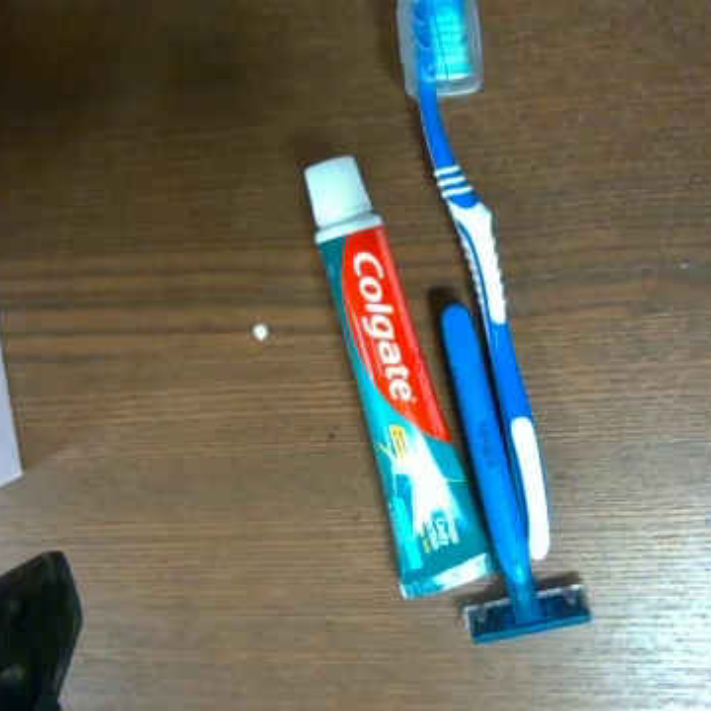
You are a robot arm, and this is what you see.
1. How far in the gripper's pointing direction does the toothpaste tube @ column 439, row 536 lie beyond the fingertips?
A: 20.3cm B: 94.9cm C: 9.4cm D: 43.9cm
C: 9.4cm
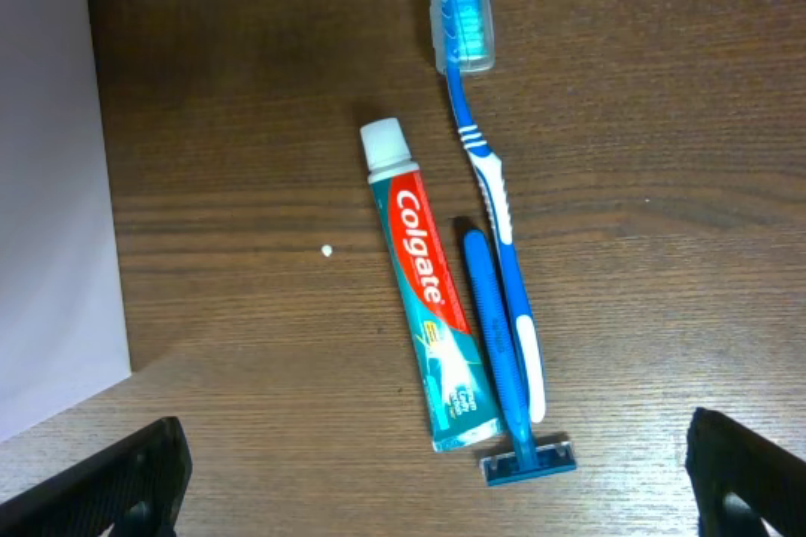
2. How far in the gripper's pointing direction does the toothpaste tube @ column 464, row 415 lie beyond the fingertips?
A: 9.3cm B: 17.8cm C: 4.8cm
A: 9.3cm
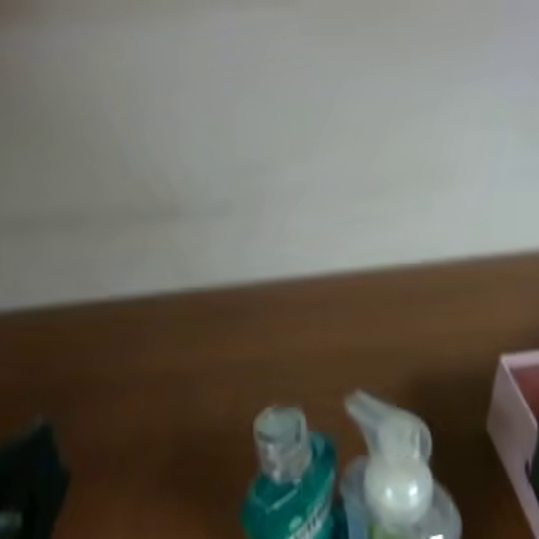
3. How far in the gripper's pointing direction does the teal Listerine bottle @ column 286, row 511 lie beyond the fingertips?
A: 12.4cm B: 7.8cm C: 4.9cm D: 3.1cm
A: 12.4cm
